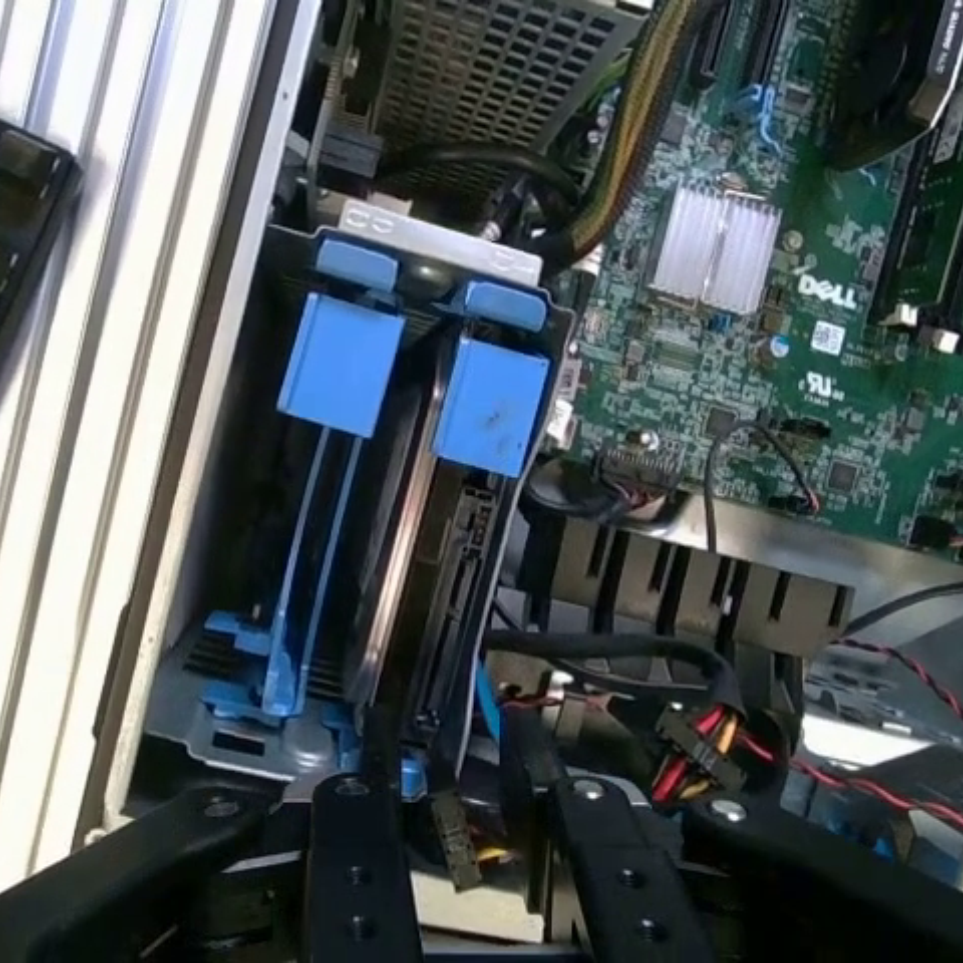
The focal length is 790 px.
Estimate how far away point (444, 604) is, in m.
0.180
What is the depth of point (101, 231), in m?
0.314
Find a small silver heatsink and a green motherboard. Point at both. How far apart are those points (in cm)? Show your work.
Small silver heatsink: at (717, 249), depth ≈ 30.6 cm
Green motherboard: at (795, 303), depth ≈ 32.1 cm
Offset across the image ≈ 4.2 cm
Depth offset = 32.1 − 30.6 = 1.5 cm
Total distance = √(offset across the image² + depth offset²) = √(4.2² + 1.5²) = 4.5 cm
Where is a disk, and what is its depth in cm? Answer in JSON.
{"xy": [444, 600], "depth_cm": 18.0}
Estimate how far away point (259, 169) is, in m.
0.150
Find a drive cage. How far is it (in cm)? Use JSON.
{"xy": [225, 733], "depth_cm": 18.7}
